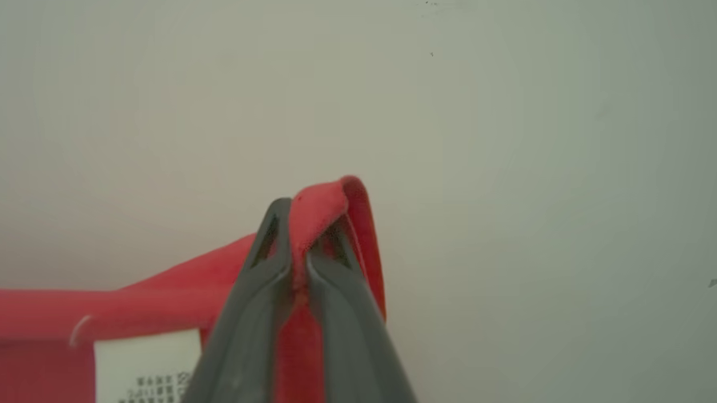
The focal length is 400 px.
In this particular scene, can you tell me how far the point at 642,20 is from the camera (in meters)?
0.222

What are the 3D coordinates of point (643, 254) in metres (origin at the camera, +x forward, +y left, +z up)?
(0.254, -0.174, -0.032)

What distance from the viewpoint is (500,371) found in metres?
0.241

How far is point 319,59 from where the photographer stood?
0.227 metres

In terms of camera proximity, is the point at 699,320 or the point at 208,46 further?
the point at 699,320

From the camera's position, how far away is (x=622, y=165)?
24.5 centimetres

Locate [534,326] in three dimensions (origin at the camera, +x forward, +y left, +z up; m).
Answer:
(0.242, -0.104, -0.074)

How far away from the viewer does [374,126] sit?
237 millimetres

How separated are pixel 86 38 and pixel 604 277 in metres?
0.346

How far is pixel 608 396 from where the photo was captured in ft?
0.810

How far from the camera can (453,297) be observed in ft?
0.786

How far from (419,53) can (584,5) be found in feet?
0.296

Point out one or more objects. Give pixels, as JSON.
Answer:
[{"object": "white care label", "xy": [146, 393]}]

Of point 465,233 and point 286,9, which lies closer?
point 286,9

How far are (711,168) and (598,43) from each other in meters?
0.104

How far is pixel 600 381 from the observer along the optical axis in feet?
0.807

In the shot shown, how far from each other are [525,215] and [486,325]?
7.0 centimetres

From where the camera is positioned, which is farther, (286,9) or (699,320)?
(699,320)
